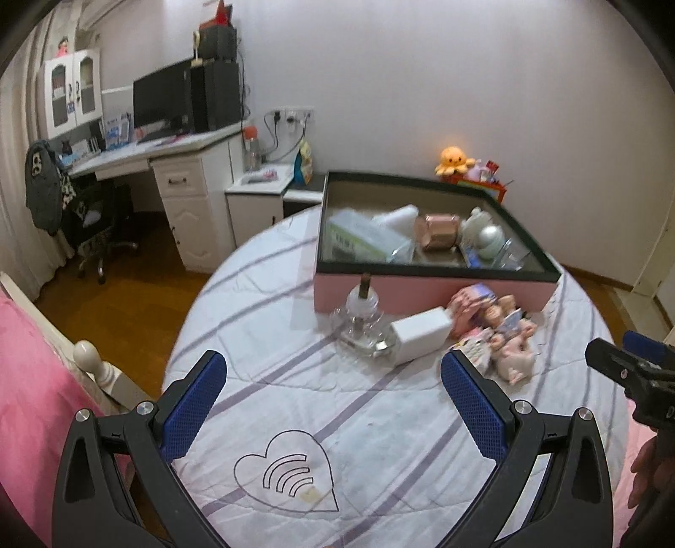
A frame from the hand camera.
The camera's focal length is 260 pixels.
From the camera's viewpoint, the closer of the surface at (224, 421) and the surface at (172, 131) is the surface at (224, 421).
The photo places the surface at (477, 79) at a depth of 89 cm.
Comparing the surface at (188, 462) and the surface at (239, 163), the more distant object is the surface at (239, 163).
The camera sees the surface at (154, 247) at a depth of 151 cm.
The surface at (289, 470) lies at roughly 13 cm from the camera.
